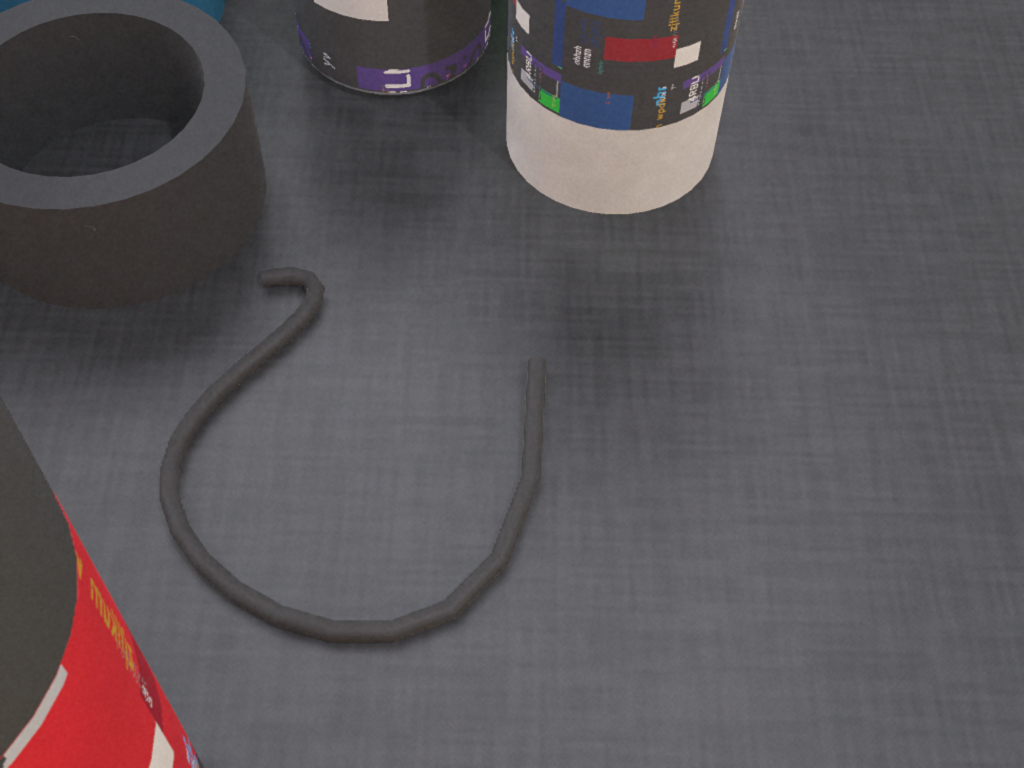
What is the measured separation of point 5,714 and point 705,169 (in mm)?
335

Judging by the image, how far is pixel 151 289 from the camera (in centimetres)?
42.1

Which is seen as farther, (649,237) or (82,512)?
(649,237)

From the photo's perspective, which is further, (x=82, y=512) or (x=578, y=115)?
(x=578, y=115)

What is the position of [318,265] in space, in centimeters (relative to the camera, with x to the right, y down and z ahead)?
(-6.5, -4.0, 43.5)

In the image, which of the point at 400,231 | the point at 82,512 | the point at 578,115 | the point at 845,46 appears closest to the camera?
the point at 82,512

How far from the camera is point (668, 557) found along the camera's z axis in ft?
1.229

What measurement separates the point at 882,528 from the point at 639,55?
16.0cm

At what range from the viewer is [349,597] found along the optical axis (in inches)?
14.39

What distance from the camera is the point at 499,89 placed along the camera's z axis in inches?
19.12

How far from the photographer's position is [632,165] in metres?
0.431

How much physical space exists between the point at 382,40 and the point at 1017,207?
23.2cm

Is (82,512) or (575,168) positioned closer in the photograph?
(82,512)

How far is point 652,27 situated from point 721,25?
27 millimetres

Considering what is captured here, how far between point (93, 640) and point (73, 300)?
0.767ft

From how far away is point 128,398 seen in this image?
1.322 ft

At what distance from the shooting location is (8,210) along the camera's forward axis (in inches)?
15.22

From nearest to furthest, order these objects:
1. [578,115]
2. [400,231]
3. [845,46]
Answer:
[578,115], [400,231], [845,46]

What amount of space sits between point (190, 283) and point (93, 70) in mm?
90

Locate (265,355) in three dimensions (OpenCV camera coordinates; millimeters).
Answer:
(-78, -9, 408)

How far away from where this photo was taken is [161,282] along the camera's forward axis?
42.0 cm

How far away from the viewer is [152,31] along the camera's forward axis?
17.20 inches

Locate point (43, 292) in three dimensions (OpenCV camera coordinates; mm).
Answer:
(-152, -30, 419)
